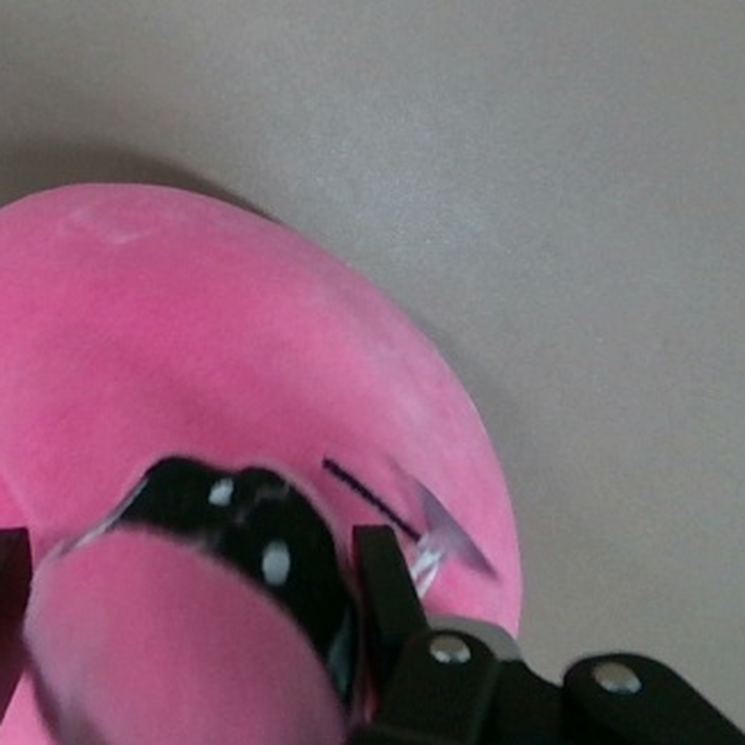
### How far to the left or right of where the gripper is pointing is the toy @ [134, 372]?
Left: 0.4 in

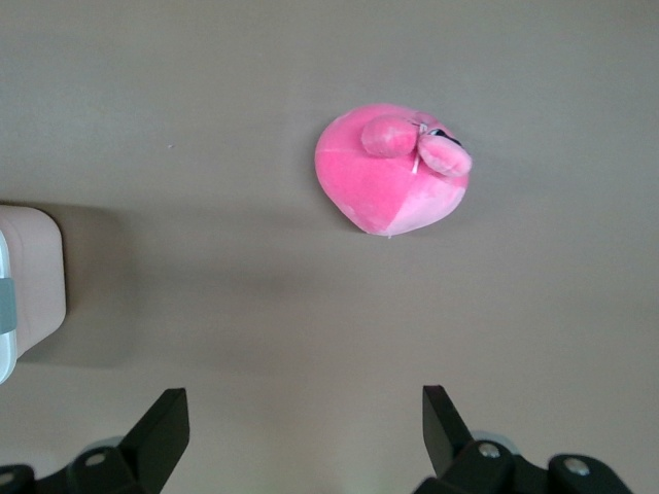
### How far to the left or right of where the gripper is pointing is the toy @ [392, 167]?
Right: 3.0 in

